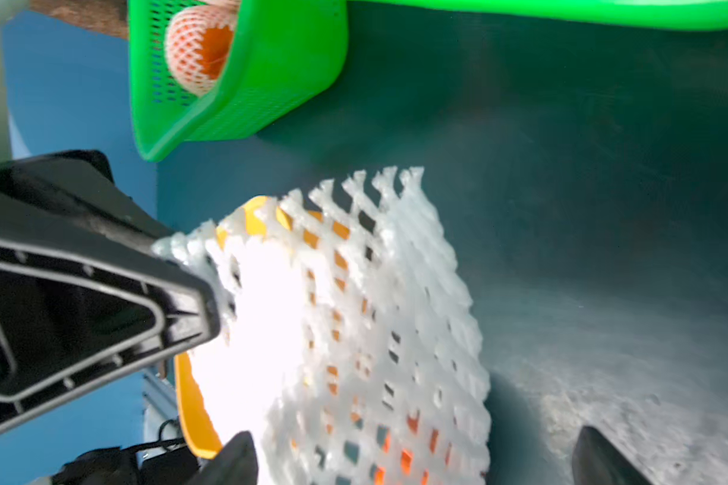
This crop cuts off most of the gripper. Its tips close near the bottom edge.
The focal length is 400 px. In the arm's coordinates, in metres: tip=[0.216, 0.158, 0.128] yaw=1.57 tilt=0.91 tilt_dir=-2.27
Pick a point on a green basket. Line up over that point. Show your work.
Green basket: at (288, 46)
Spot straight below the gripper: (596, 366)
Gap right in the image ≈ -0.167 m
Gap up in the image ≈ 0.175 m
Image right, in the arm's axes = (cos(yaw), sin(yaw)) = (cos(1.57), sin(1.57)) = (0.001, 1.000)
Image up, in the arm's axes = (-sin(yaw), cos(yaw)) = (-1.000, 0.001)
Move = gap right * image right + gap up * image up = -0.167 * (0.001, 1.000) + 0.175 * (-1.000, 0.001) = (-0.175, -0.167) m
Target = tip + move = (0.216, 0.158) + (-0.175, -0.167) = (0.041, -0.009) m
Distance to move = sqrt((-0.175)^2 + (-0.167)^2) = 0.242 m
Lined up to begin with (within 0.02 m)? 0.242 >= 0.02, so no
